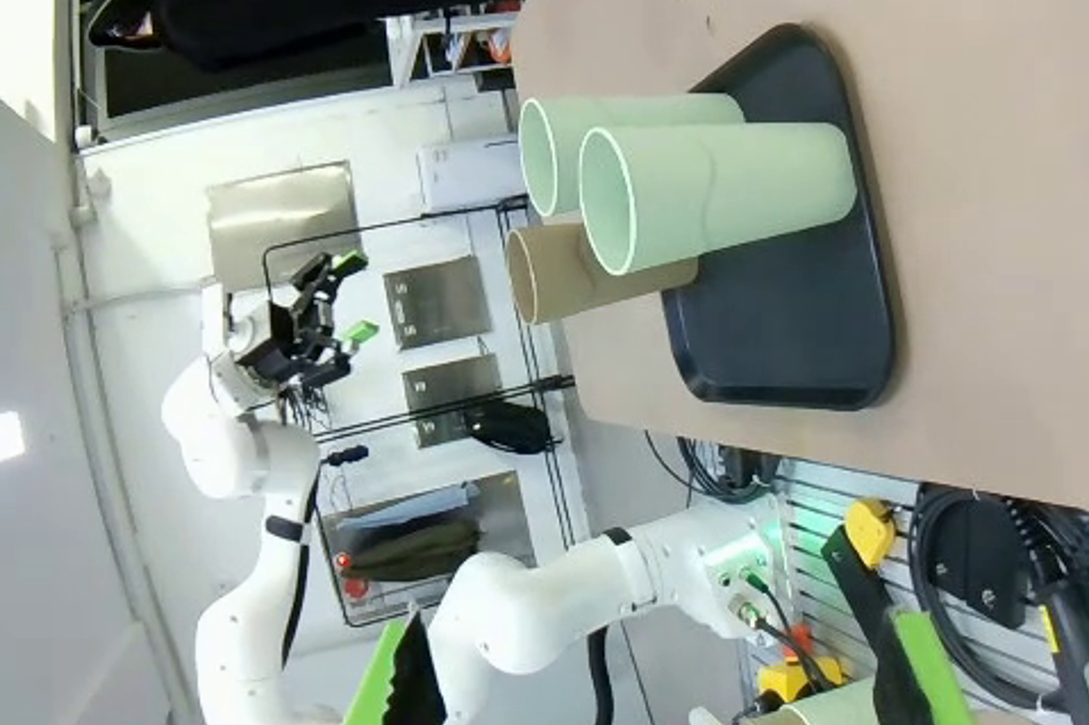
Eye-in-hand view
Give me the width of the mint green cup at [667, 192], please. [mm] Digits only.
72
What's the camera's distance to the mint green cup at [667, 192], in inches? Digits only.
17.2
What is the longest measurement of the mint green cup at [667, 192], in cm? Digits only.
17.3
